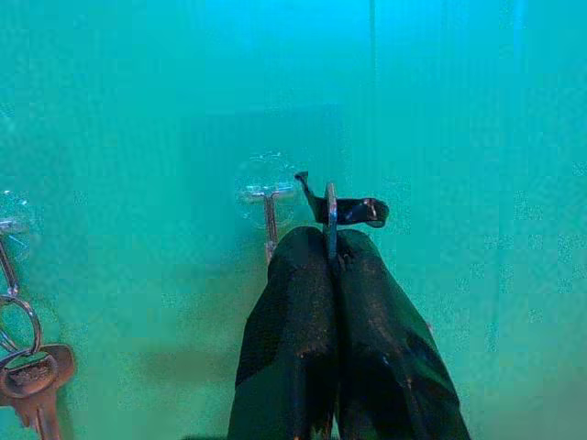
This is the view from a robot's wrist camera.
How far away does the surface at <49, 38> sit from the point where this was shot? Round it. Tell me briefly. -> Depth: 4 inches.
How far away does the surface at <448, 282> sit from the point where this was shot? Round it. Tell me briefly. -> Depth: 6 inches.
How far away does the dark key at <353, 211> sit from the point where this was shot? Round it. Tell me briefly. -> Depth: 4 inches.
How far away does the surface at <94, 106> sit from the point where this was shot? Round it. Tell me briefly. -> Depth: 5 inches.
